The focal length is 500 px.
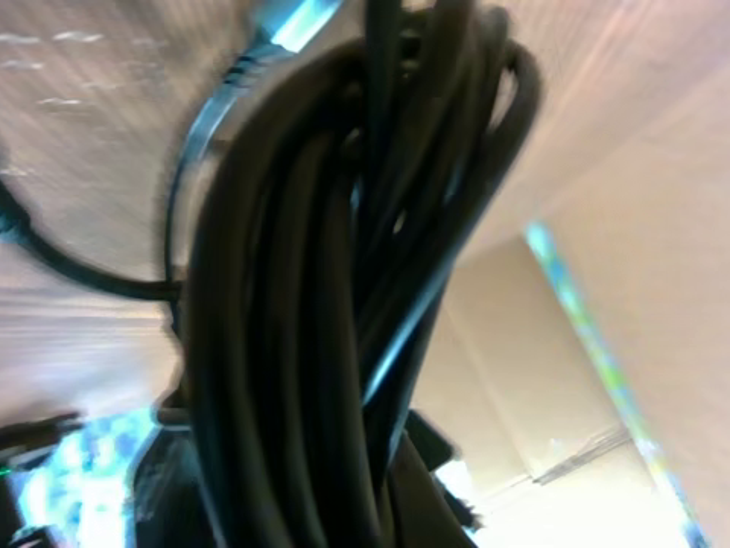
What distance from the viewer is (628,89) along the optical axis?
0.324 meters

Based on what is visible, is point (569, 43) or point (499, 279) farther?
point (499, 279)

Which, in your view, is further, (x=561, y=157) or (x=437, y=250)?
(x=561, y=157)

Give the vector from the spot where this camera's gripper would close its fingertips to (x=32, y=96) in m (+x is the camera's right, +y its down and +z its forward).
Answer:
(-0.070, -0.072, 0.010)

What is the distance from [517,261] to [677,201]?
1.324 ft

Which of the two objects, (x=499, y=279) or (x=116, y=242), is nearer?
(x=116, y=242)

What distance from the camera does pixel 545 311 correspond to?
38.62 inches

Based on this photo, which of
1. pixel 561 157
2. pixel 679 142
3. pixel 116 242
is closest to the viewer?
pixel 116 242

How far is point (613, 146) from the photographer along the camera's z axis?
526 mm

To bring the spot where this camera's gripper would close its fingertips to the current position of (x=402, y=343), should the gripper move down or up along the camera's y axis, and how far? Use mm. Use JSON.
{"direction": "up", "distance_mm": 25}

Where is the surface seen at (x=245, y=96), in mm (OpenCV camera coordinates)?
(-34, -50, 139)

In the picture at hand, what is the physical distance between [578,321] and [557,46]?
86.3 cm

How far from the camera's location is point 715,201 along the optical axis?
0.551 meters

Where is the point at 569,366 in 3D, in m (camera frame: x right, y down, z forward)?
(0.400, 0.180, 0.966)

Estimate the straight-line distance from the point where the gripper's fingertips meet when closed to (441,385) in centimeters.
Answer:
89.0

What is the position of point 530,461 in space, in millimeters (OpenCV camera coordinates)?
(313, 356, 936)

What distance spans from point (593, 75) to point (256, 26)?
0.218 metres

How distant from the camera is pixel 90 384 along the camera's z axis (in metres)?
0.418

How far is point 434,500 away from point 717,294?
2.265ft

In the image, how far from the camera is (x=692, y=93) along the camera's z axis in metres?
0.446

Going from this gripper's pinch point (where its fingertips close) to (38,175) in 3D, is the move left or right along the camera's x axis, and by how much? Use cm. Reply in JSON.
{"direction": "left", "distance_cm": 8.6}

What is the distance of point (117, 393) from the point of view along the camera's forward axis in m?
0.526

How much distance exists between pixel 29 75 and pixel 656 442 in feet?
3.472

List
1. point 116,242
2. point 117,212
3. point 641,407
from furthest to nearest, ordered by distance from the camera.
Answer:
point 641,407
point 116,242
point 117,212

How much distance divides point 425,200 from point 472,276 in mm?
944

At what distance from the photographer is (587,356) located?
0.971 meters

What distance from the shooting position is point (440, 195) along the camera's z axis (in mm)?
66
